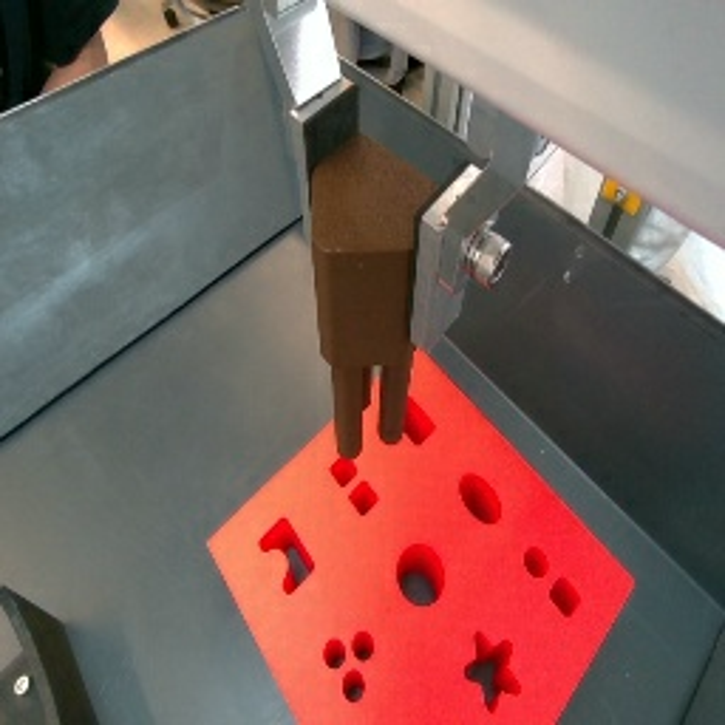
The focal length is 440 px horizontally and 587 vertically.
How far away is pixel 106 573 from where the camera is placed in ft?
1.255

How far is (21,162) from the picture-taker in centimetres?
40.9

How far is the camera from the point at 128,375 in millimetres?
479

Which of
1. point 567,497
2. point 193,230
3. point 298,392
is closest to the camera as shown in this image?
point 567,497

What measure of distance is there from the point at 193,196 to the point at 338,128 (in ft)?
1.389

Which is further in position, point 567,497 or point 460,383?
point 460,383

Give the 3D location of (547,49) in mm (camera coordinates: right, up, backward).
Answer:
(29, 35, -65)

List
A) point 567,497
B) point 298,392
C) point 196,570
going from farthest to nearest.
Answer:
1. point 298,392
2. point 567,497
3. point 196,570

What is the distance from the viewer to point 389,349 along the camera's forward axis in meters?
0.150

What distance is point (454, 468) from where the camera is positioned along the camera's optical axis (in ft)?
1.211

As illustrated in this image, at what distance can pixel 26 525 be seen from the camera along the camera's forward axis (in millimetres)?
404

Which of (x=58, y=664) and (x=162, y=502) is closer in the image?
(x=58, y=664)

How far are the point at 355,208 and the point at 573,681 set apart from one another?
295mm

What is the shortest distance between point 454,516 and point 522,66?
0.313 metres

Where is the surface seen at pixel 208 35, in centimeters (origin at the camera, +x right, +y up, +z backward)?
(-15.5, 26.0, -46.5)

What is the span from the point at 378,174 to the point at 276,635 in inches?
10.47

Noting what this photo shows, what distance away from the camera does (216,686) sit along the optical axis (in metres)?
0.342

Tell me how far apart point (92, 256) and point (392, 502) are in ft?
1.216

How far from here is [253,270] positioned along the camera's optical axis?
0.547m

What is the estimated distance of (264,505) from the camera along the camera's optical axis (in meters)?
0.357

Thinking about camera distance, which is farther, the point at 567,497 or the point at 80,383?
the point at 80,383

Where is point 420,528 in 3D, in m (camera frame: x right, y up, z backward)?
(0.052, -0.098, -0.346)

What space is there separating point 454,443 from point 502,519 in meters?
0.061
